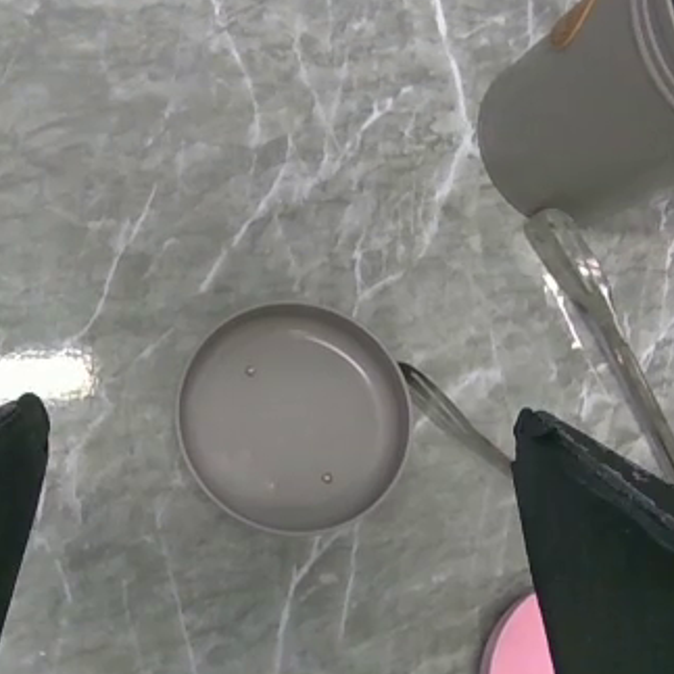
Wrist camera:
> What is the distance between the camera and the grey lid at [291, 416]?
Estimated at 406mm.
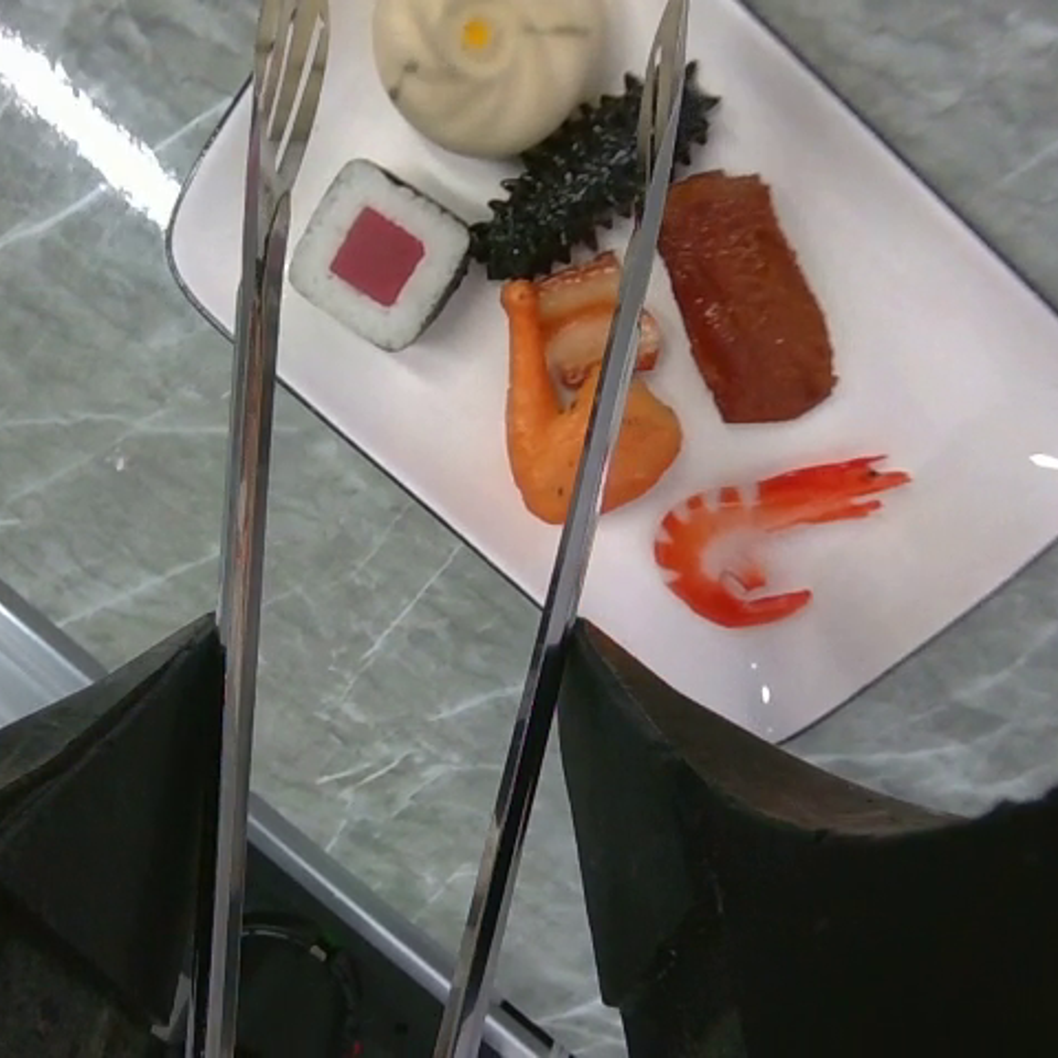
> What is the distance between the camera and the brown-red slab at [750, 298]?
Estimated at 236mm.
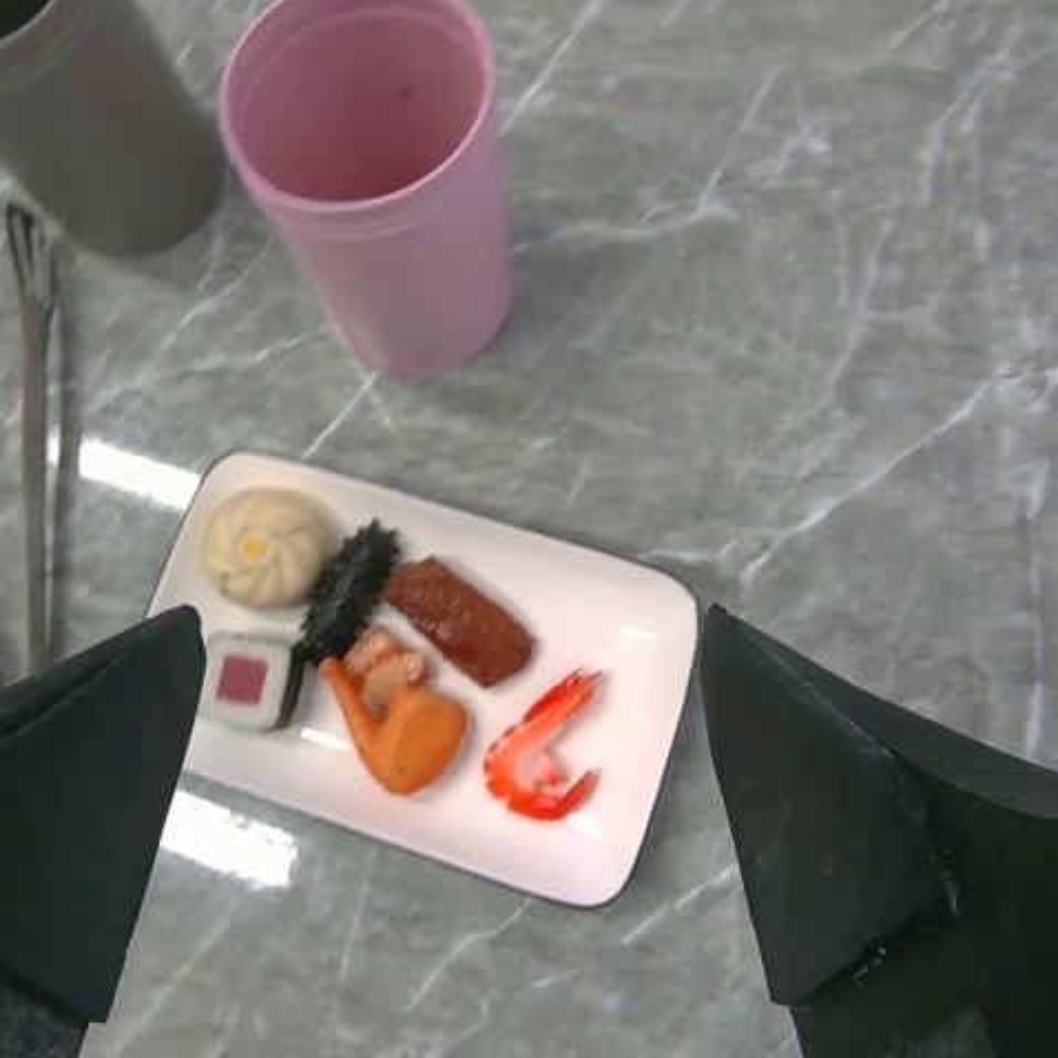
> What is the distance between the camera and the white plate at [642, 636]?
Estimated at 401mm.
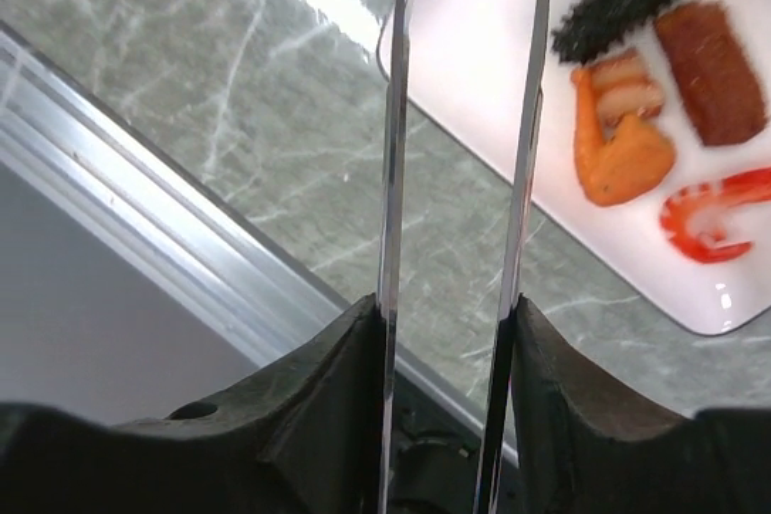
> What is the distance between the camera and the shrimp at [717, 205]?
Estimated at 289mm.
